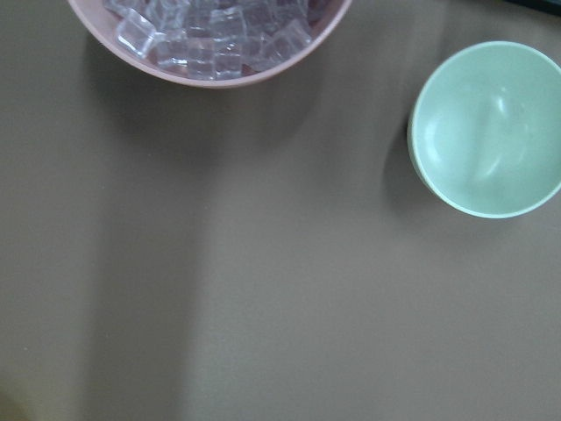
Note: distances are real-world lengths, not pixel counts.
As the crow flies, the spot at pixel (371, 129) to the spot at pixel (264, 120) is 9.6 cm.
From the look of it, the spot at pixel (177, 394) is 36.6 cm from the camera.
The distance of the spot at pixel (224, 267) from the spot at pixel (177, 394) is about 12.3 cm.
The estimated depth of the spot at pixel (371, 129) from the camera is 36.3 cm.
